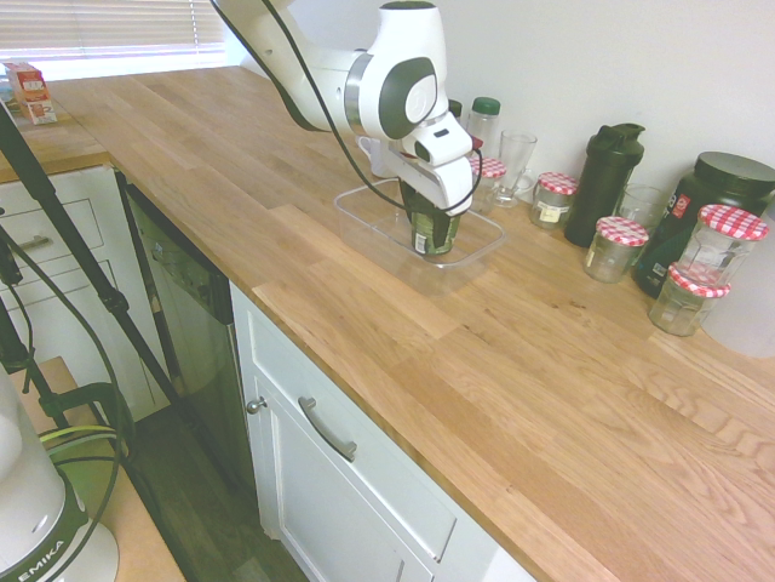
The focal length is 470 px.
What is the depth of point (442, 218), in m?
0.72
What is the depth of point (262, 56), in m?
0.50
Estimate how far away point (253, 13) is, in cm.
39.6
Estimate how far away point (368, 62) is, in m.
0.52
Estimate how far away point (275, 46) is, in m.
0.49
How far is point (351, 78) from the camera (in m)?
0.52
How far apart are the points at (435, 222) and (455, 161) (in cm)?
12.4
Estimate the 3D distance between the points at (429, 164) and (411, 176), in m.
0.09
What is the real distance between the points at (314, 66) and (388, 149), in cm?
22.3
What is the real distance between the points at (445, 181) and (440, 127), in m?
0.07
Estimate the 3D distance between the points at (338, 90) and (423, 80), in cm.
9.6
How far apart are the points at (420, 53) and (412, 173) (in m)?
0.20
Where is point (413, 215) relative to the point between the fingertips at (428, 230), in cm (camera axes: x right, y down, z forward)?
-2.4, -2.8, 0.8
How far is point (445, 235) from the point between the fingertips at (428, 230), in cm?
4.6
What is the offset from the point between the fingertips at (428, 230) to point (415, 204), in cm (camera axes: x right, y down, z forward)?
-2.1, -4.4, -0.4
